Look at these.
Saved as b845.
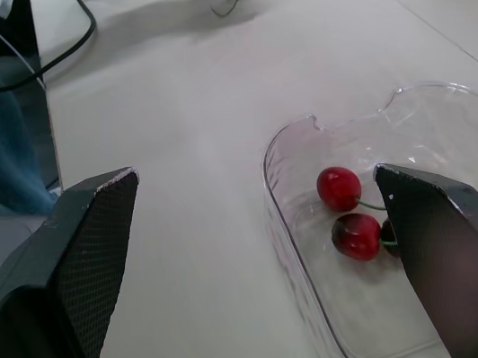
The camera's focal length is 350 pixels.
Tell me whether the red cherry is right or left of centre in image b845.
right
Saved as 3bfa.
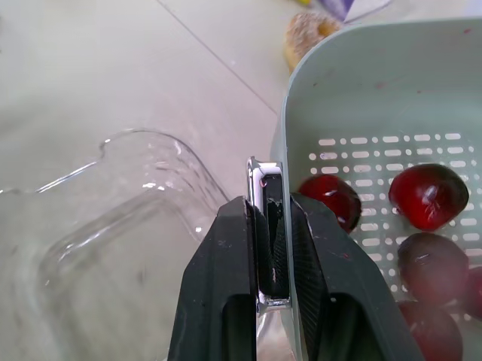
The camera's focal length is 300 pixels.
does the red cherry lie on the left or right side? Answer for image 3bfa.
right
